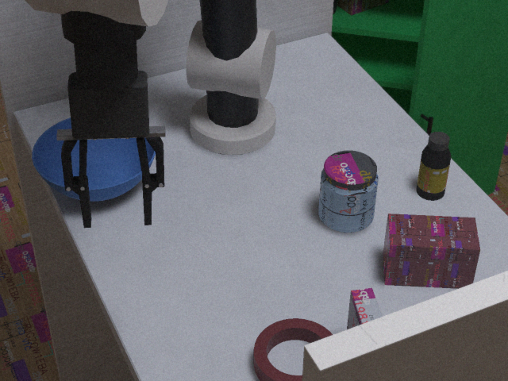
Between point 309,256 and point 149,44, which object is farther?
point 149,44

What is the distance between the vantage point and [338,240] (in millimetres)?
1384

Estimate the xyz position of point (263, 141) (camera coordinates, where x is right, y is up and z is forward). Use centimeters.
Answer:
(1.6, 7.8, 153.4)

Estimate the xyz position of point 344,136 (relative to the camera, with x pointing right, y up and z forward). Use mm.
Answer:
(148, 89, 1568)

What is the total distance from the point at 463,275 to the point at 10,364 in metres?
1.318

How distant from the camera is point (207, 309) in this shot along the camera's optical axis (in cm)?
128.3

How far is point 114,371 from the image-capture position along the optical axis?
214.6cm

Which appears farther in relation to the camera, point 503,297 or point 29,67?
point 29,67

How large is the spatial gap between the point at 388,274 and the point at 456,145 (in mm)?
1226

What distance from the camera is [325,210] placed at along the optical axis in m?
1.384

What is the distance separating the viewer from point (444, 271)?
1.293 metres

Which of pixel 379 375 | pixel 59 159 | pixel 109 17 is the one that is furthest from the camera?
pixel 59 159

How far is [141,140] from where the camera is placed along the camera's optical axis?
101.3cm

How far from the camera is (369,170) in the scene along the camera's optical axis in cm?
135.2

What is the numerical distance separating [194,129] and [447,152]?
1.313 ft

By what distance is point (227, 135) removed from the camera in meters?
1.511

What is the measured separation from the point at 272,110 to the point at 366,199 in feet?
0.922
